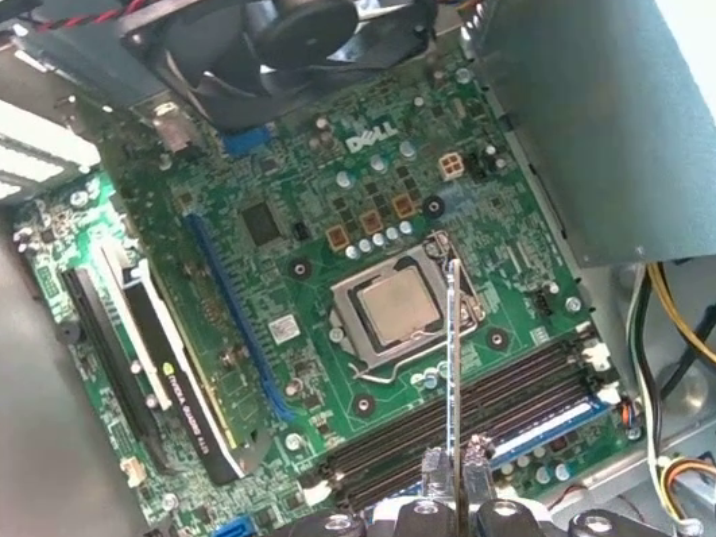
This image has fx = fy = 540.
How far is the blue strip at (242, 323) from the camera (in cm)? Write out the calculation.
Physical size ≈ 11.3 cm
Edge pixels: (192, 214), (287, 421)
Size in pixels = √((287 - 192)² + (421 - 214)²) = 228 px
Depth = focal length × physical size / size in pixels = 540 × 11.3 / 228 = 26.8 cm
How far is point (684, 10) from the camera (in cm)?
13.9
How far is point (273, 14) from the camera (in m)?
0.16
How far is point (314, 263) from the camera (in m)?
0.27
